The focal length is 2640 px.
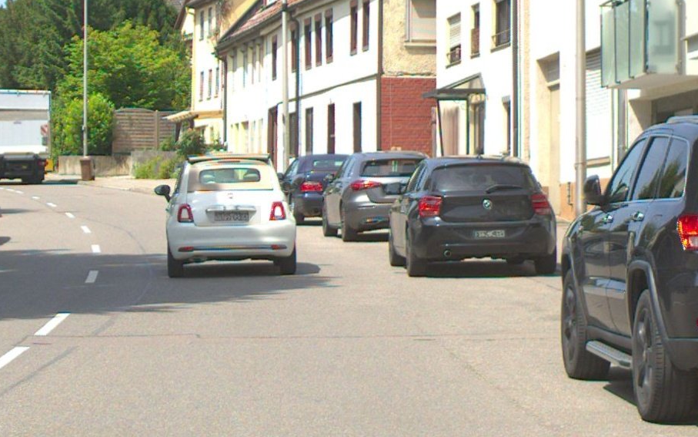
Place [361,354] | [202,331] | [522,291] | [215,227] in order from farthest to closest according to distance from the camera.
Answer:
[215,227] > [522,291] > [202,331] > [361,354]

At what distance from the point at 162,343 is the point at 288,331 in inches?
62.1

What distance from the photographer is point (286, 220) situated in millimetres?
32029

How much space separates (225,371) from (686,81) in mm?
18062

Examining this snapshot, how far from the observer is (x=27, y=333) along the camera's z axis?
2367 centimetres

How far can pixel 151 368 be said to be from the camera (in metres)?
19.8

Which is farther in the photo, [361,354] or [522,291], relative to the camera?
[522,291]

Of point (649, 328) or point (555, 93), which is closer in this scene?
point (649, 328)

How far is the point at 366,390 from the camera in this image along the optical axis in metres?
18.0

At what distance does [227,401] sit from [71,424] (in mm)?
1739

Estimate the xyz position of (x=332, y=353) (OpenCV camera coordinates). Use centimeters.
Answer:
(-13, 107, 2119)

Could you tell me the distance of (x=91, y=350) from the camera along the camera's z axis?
71.0 ft

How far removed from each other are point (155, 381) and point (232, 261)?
13338mm

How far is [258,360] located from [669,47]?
669 inches

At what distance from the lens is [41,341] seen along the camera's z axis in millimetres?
22608

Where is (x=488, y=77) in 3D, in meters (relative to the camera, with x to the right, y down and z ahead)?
(3.00, -3.01, 56.86)

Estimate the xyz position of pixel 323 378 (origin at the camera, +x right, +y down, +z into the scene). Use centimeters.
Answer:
(-18, 113, 1881)

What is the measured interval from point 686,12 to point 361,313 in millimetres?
11475

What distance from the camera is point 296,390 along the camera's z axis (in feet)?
58.7

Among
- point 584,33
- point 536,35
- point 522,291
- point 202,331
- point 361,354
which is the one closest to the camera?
point 361,354

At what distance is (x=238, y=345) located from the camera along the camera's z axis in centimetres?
2188

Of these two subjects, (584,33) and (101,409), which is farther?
(584,33)

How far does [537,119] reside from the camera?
51408mm
